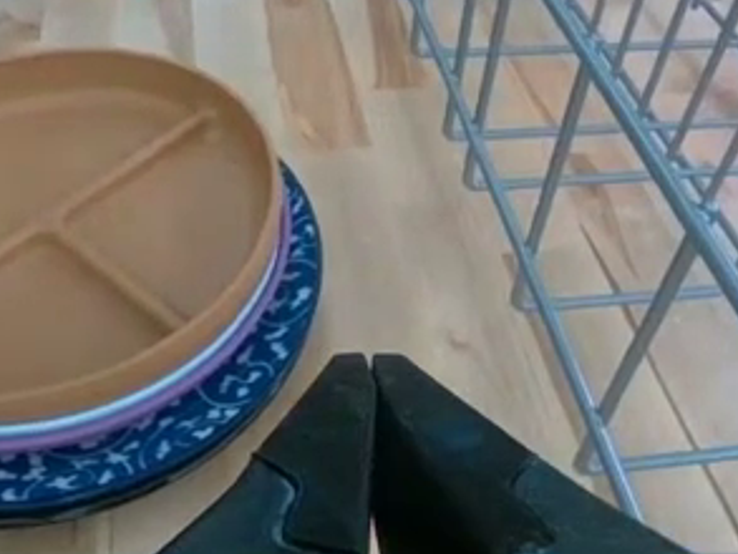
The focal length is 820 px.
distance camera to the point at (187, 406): 27 centimetres.
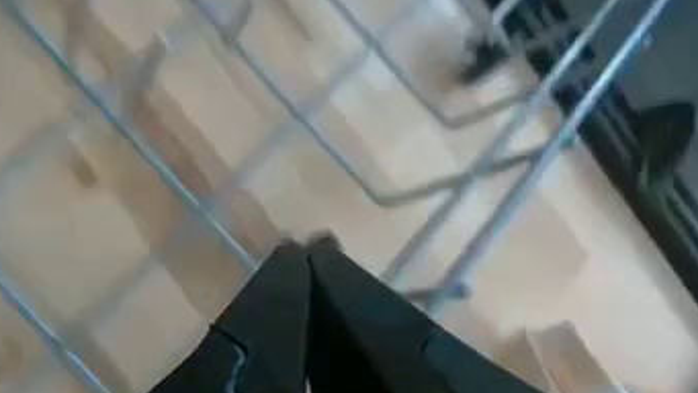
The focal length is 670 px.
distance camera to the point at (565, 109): 45 centimetres.
